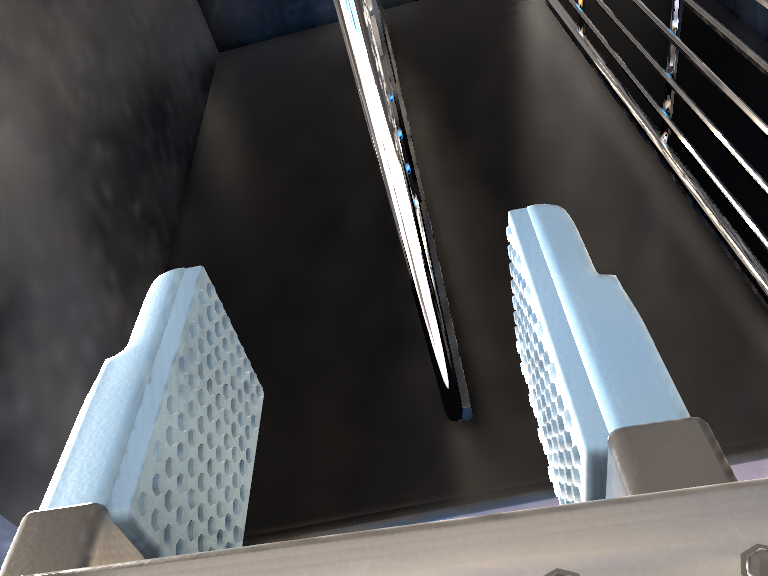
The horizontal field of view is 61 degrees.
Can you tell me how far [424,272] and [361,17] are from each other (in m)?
0.09

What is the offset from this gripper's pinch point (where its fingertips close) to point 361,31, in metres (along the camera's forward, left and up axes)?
(0.037, 0.003, 0.071)

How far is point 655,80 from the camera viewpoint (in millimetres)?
492

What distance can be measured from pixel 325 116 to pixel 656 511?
1.767 feet

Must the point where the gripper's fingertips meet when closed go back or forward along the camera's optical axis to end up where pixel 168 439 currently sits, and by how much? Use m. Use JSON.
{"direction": "back", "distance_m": 0.035}

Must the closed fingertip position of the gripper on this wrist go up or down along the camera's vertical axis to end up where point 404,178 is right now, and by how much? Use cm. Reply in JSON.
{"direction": "up", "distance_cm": 3.9}

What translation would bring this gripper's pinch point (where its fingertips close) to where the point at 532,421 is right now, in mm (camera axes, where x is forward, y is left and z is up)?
(178, -73, -59)

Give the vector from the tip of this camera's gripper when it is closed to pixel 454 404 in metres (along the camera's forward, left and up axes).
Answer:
(0.152, -0.033, -0.046)

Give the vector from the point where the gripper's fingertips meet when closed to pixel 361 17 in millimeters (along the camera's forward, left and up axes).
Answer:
(35, 3, 74)

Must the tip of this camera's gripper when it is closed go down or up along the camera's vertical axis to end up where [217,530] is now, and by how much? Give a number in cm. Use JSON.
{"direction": "down", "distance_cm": 3.5}

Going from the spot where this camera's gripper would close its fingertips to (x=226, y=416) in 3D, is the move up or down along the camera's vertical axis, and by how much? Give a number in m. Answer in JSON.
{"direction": "down", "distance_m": 0.019}

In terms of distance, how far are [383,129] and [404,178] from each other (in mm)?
19

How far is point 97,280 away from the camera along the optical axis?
36.5 centimetres

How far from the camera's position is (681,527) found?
60 mm

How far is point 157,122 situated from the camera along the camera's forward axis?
1.652ft

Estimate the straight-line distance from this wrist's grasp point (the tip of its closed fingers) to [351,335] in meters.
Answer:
0.24

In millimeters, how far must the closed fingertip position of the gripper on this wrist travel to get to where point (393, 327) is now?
241

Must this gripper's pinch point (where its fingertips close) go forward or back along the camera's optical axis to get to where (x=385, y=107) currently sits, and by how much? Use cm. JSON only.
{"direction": "forward", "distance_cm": 5.3}

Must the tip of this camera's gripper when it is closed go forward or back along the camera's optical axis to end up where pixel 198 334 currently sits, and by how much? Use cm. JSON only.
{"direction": "back", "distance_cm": 1.9}

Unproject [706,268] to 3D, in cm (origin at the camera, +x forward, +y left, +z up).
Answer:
(35.2, -17.5, 1.1)
